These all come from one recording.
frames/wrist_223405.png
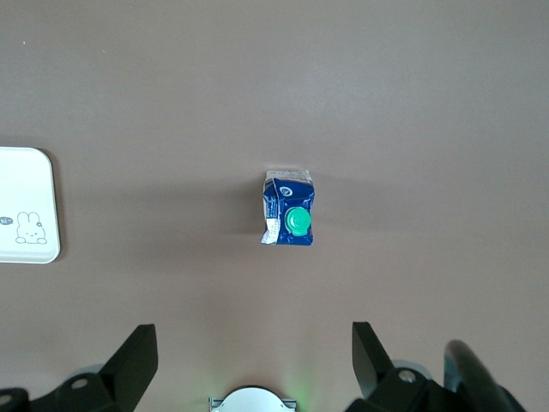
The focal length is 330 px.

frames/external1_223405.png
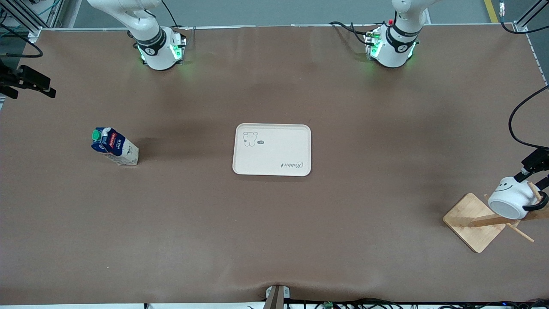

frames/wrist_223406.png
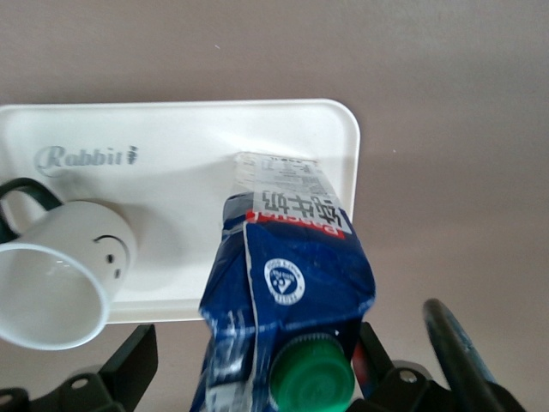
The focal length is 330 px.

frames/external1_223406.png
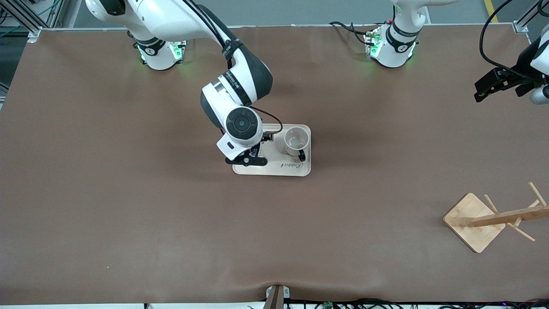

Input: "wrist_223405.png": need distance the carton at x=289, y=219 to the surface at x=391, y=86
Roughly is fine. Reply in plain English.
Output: My estimate is 0.33 meters.
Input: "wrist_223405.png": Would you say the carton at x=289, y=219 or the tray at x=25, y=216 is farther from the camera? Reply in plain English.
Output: My answer is the tray.
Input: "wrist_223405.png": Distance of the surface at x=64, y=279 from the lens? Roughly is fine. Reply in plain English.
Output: Estimated at 0.65 meters.
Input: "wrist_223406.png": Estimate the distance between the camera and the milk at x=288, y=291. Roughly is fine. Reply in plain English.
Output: Close to 0.13 meters.
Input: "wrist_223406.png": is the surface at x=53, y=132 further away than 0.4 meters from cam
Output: no
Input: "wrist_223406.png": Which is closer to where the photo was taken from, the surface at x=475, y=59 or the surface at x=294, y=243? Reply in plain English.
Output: Going with the surface at x=294, y=243.
